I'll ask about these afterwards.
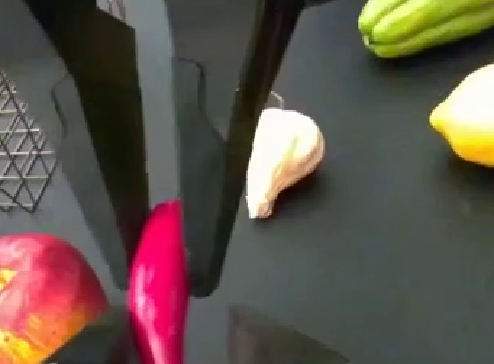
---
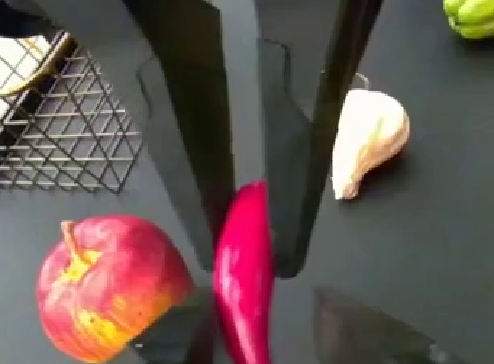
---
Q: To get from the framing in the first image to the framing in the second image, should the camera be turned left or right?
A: Left.
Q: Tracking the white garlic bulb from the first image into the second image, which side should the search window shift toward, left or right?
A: Right.
